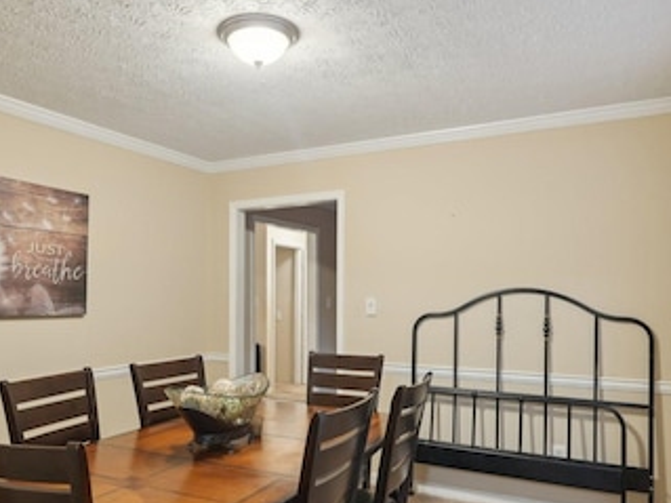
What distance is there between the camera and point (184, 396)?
2050mm

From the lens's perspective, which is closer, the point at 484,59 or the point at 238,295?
the point at 484,59

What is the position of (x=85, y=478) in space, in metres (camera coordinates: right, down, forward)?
(-0.55, 0.50, 1.25)

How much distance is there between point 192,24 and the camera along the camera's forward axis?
234 cm

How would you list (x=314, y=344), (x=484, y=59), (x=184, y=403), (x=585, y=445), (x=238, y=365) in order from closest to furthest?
(x=184, y=403) → (x=484, y=59) → (x=585, y=445) → (x=238, y=365) → (x=314, y=344)

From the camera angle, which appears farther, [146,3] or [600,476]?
[600,476]

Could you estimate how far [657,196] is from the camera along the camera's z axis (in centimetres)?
336

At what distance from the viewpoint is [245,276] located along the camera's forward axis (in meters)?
4.71

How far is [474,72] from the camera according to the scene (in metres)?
2.90

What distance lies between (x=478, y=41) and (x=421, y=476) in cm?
265

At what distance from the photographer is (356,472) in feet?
6.17

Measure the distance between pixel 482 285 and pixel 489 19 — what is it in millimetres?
1799

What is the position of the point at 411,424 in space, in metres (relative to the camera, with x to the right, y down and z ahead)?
(0.28, 0.66, 2.24)

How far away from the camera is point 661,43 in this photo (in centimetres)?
261

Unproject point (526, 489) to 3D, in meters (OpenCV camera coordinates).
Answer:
(1.11, 1.41, 3.51)

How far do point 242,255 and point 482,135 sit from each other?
202 cm

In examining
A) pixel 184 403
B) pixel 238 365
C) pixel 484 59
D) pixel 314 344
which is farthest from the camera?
pixel 314 344

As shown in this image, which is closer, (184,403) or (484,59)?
(184,403)

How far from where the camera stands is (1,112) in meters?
3.11

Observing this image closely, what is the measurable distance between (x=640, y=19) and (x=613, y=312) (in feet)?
5.44

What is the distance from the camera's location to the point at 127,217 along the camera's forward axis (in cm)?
392

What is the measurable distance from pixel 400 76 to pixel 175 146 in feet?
6.31

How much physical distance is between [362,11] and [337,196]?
2.04 m
